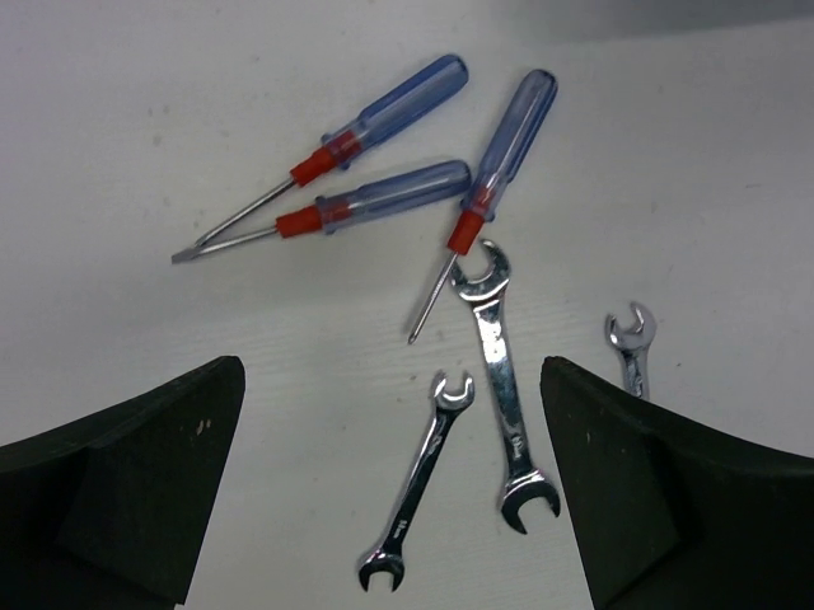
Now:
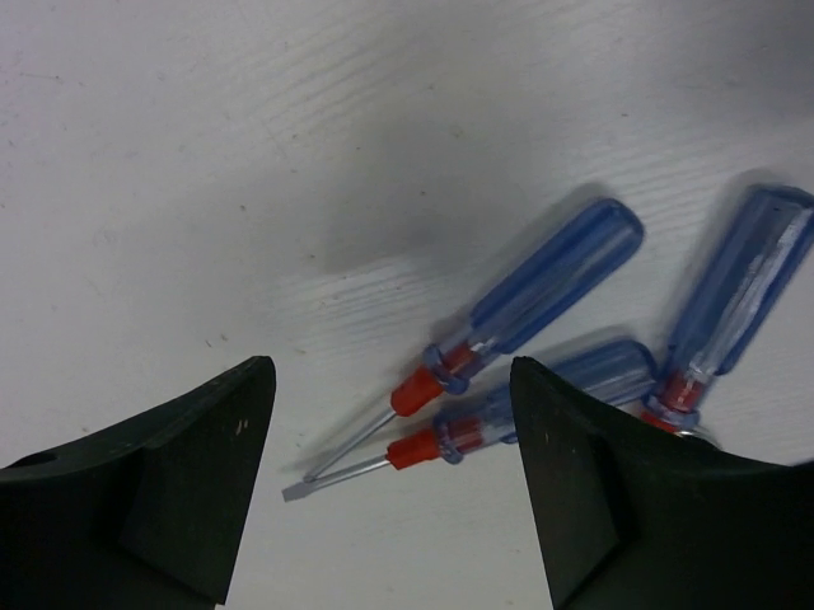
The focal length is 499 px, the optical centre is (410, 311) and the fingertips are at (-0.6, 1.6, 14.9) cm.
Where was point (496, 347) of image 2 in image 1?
[370, 138]
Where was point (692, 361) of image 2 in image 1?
[492, 176]
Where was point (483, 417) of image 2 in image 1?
[356, 200]
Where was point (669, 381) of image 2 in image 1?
[479, 189]
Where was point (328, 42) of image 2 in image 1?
out of view
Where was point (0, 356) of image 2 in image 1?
out of view
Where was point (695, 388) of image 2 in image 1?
[491, 193]
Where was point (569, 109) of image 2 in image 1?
out of view
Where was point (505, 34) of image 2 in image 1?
out of view
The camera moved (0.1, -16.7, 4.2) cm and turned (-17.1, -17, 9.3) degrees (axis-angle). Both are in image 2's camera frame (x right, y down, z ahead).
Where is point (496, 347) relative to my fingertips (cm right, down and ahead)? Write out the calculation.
Match in image 1: (370, 138)
Lens distortion: small
Without the rotation = (370, 138) rotated by (17.1, 17, -9.3) degrees = (479, -61)
Parallax in y = -61 - 347 = -408 px
Pixels from centre = -61 - 311 = -372 px
Depth = (focal length · move down - pixels from centre · move ahead) / parallax = (499 · (-16.7) - (-372) · 4.2) / (-408) = (-8333.3 - (-1562.4)) / (-408) = -6770.9 / (-408) = 16.6 cm
Right of the camera = (x - centre x) · depth / focal length = (496 - 410) · 16.6 / 499 = 2.9 cm
Down from the camera = (y - centre y) · depth / focal length = (347 - 311) · 16.6 / 499 = 1.2 cm
From the fingertips = (right, down, depth) - fingertips = (2.9, 1.2, 16.6) - (-0.6, 1.6, 14.9) = (3.5, -0.4, 1.7) cm
Would the fingertips close on that exact spot? maybe
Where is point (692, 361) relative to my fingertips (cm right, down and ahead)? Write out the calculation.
Match in image 1: (492, 176)
Lens distortion: small
Without the rotation = (492, 176) rotated by (17.1, 17, -9.3) degrees = (640, -59)
Parallax in y = -59 - 361 = -420 px
Pixels from centre = -59 - 311 = -370 px
Depth = (focal length · move down - pixels from centre · move ahead) / parallax = (499 · (-16.7) - (-370) · 4.2) / (-420) = (-8333.3 - (-1554)) / (-420) = -6779.3 / (-420) = 16.1 cm
Right of the camera = (x - centre x) · depth / focal length = (692 - 410) · 16.1 / 499 = 9.1 cm
Down from the camera = (y - centre y) · depth / focal length = (361 - 311) · 16.1 / 499 = 1.6 cm
From the fingertips = (right, down, depth) - fingertips = (9.1, 1.6, 16.1) - (-0.6, 1.6, 14.9) = (9.7, 0.0, 1.2) cm
Would the fingertips close on that exact spot? no
